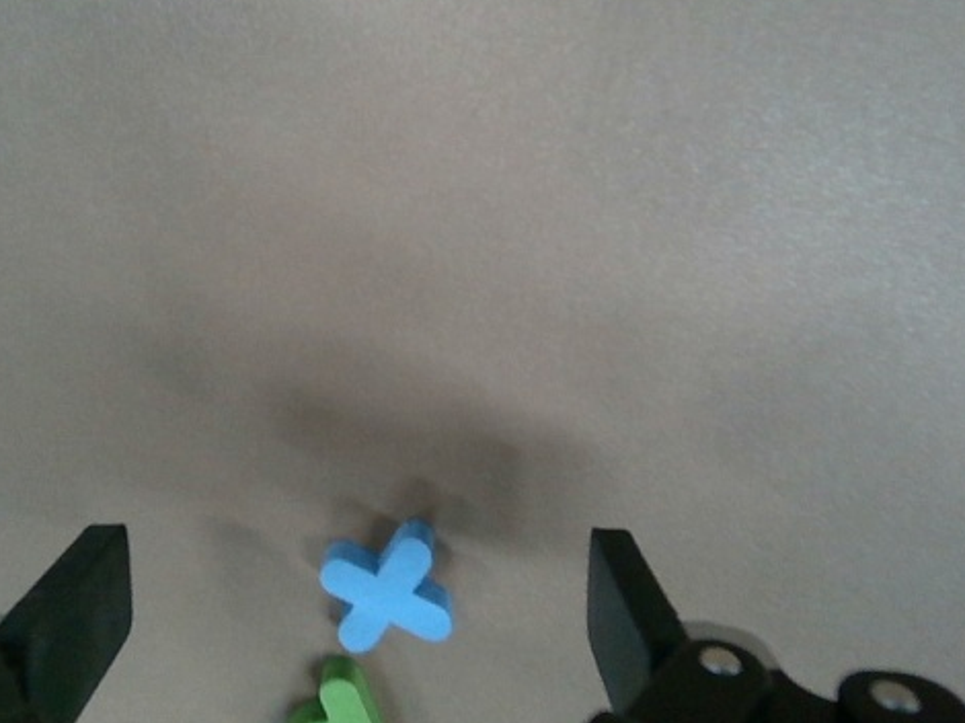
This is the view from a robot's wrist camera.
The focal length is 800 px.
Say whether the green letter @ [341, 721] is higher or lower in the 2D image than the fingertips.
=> lower
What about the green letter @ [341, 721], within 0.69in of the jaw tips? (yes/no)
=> no
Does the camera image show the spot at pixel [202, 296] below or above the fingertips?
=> above
